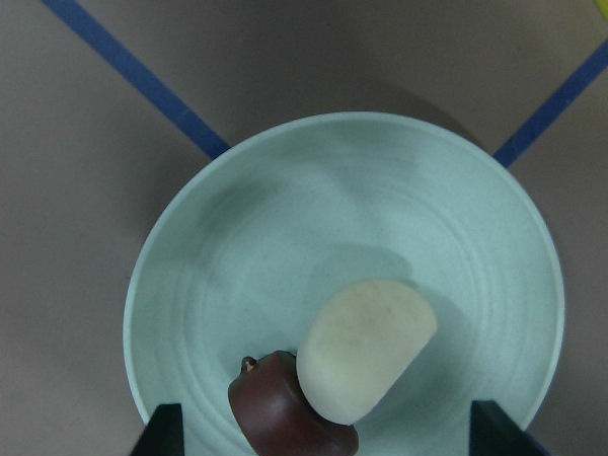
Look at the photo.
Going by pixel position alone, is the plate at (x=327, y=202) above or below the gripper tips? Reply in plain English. In the frame, the plate at (x=327, y=202) is above the gripper tips.
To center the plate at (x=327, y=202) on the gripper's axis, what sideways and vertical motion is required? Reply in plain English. To center the plate at (x=327, y=202) on the tool axis, the gripper moves 7 millimetres right and 71 millimetres up.
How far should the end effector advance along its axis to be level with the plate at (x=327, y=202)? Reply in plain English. To be level with the plate at (x=327, y=202), the gripper must still advance 64 millimetres.
